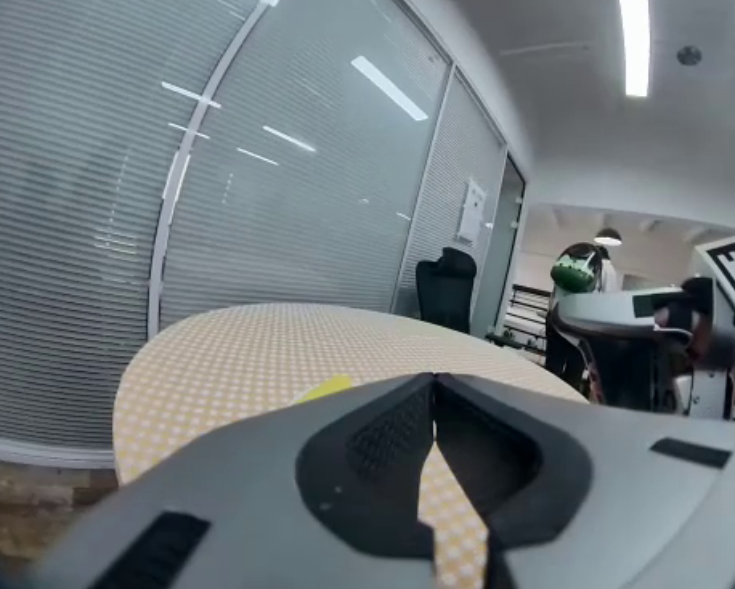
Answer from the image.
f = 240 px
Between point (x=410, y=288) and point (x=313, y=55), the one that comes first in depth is point (x=313, y=55).
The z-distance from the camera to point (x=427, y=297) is 1.3 meters.
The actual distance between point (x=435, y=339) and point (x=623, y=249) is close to 4.2 meters.
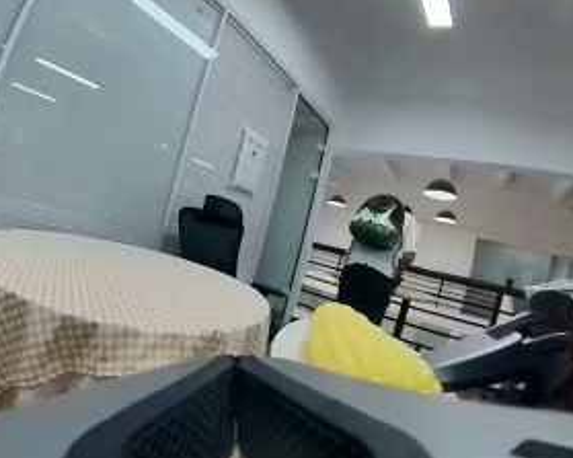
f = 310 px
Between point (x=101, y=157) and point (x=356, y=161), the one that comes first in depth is point (x=101, y=157).
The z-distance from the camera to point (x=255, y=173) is 2.4 meters.
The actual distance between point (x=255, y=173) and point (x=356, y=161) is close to 1.6 meters.
